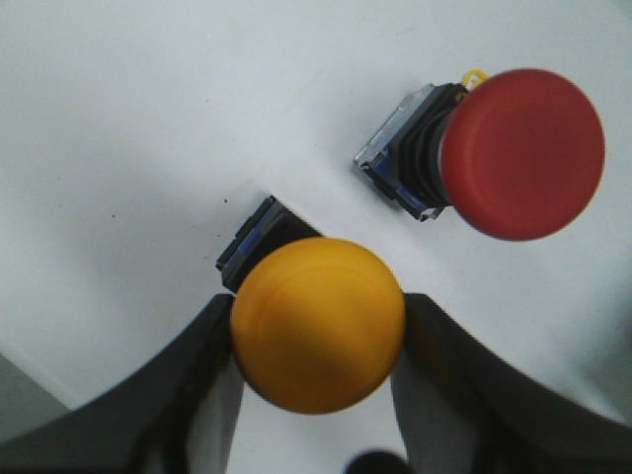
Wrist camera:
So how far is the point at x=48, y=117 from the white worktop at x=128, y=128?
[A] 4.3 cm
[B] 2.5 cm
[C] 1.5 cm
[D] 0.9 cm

B

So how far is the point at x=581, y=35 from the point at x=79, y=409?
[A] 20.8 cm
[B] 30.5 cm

A

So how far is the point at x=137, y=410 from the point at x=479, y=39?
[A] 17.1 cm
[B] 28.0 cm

A

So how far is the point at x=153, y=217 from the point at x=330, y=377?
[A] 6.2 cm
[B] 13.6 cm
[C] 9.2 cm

C

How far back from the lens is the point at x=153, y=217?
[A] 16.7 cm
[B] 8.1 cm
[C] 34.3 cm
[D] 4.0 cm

A

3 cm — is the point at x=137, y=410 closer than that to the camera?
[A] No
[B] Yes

A

